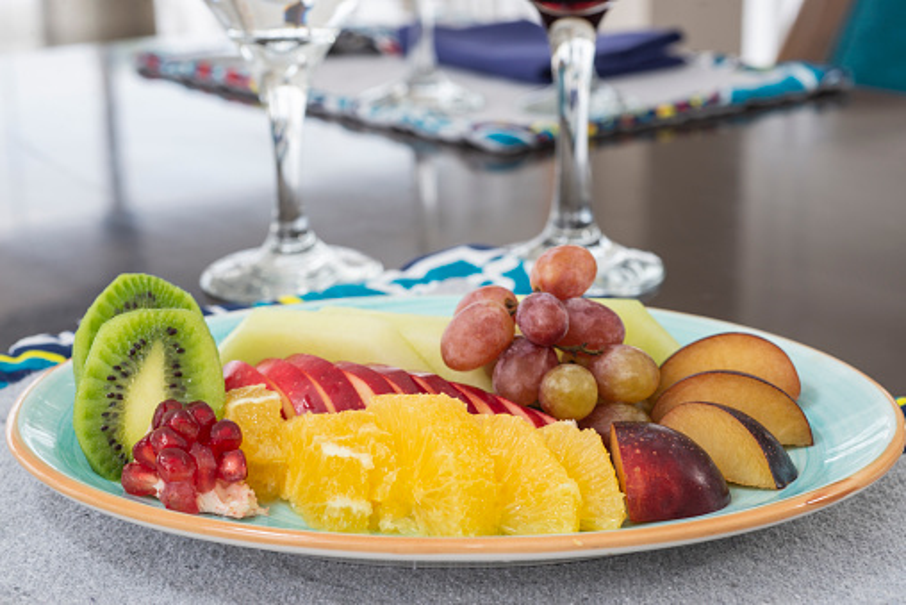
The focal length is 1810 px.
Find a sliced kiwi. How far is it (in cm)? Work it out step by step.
Position in the image: (141, 381)
Edge pixels: (82, 450), (200, 314)
Size in the image = √((200 − 82)² + (450 − 314)²) = 180 px
Real size ≈ 5.4 cm
Depth = focal length × real size ÷ size in the image = 1810 × 5.4 ÷ 180 = 54.3 cm
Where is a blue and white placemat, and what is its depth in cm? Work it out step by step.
Position in the image: (510, 97)
Edge pixels: (141, 70), (848, 86)
Size in the image = √((848 − 141)² + (86 − 70)²) = 707 px
Real size ≈ 44.7 cm
Depth = focal length × real size ÷ size in the image = 1810 × 44.7 ÷ 707 = 114.4 cm
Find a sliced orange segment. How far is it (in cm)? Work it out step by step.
Position in the image: (436, 468)
Edge pixels: (411, 395), (459, 534)
Size in the image = √((459 − 411)² + (534 − 395)²) = 147 px
Real size ≈ 4.0 cm
Depth = focal length × real size ÷ size in the image = 1810 × 4.0 ÷ 147 = 49.3 cm
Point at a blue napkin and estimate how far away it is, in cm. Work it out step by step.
Position in the image: (535, 49)
Edge pixels: (400, 45), (682, 59)
Size in the image = √((682 − 400)² + (59 − 45)²) = 282 px
Real size ≈ 18.9 cm
Depth = focal length × real size ÷ size in the image = 1810 × 18.9 ÷ 282 = 121.3 cm
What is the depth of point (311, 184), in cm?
95.7
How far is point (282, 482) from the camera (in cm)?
50.9
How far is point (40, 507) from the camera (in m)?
0.531
